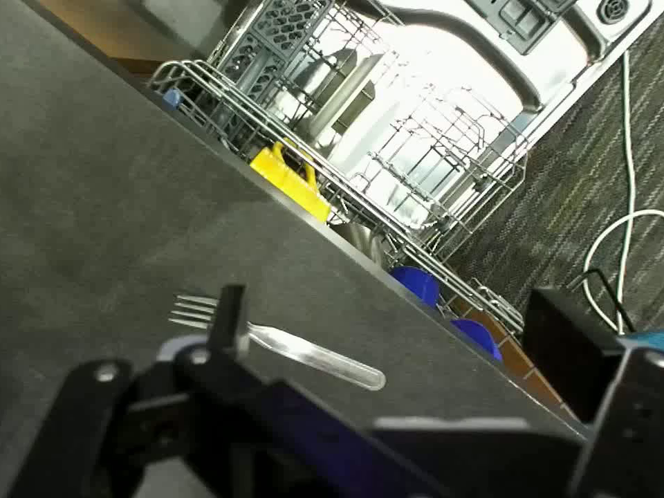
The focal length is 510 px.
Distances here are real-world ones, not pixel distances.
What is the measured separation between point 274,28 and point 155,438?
2.770 feet

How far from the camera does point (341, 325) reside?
36.9 centimetres

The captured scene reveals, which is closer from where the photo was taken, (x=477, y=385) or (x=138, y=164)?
(x=138, y=164)

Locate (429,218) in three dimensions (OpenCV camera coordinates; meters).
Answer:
(0.188, -0.060, 0.999)

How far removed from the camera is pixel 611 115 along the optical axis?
1.201 m

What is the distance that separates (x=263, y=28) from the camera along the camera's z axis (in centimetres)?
83.9

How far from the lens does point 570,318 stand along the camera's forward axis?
0.141 metres

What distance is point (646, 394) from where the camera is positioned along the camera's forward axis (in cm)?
10.0

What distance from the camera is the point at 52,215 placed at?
0.333 metres

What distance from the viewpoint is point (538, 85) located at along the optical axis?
0.924 metres

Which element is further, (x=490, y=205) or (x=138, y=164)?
(x=490, y=205)

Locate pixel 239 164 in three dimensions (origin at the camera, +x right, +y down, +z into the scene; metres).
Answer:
(-0.062, -0.057, 0.338)

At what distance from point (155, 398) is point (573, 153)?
1.289 m

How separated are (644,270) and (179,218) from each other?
4.285ft

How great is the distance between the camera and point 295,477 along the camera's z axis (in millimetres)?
81

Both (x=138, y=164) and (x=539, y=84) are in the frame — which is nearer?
(x=138, y=164)

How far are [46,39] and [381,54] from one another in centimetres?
67.0

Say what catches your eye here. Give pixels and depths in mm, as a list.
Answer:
- fork (311, 353): 372 mm
- counter (60, 173): 325 mm
